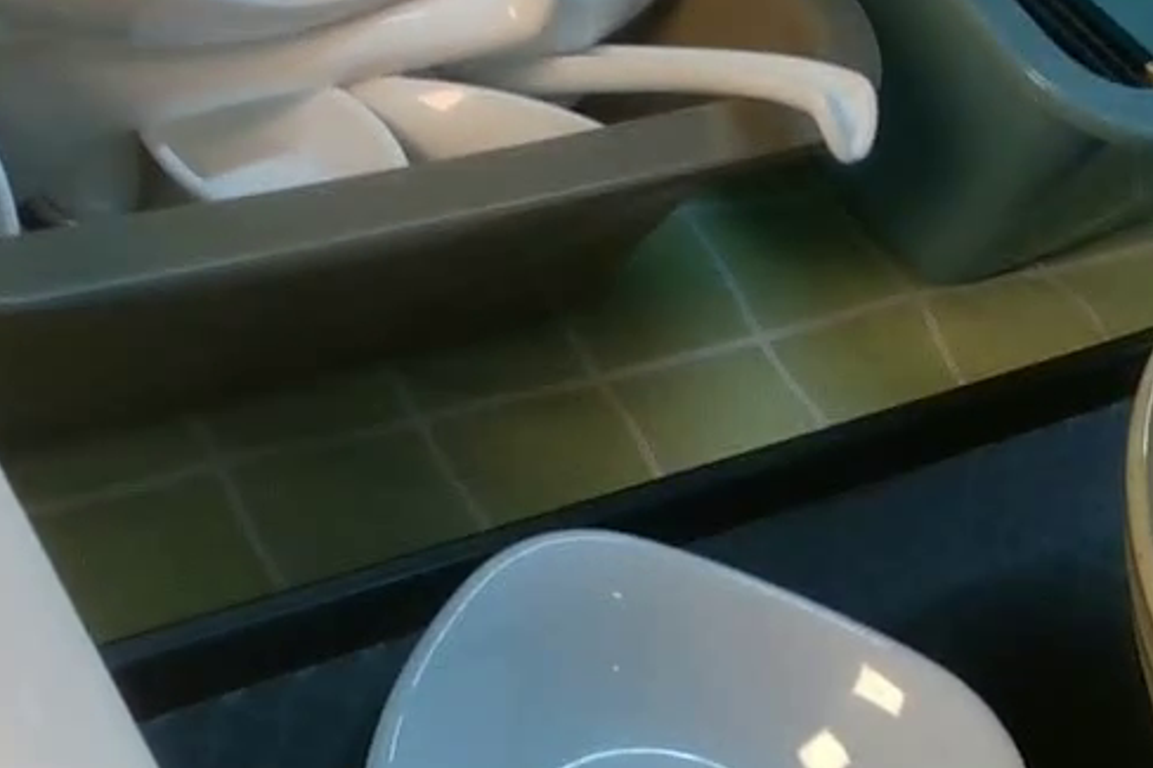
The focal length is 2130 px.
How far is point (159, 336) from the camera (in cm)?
39.6
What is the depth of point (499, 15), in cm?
43.3
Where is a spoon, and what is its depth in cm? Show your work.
Position in the image: (305, 140)
Endpoints: (159, 166), (382, 125)
Size in the image = sqrt((382 - 159)^2 + (166 - 125)^2) = 227 px
Real size: about 4.5 cm
Depth = focal length * real size / size in the image = 2130 * 4.5 / 227 = 42.2 cm
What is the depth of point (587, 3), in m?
0.448
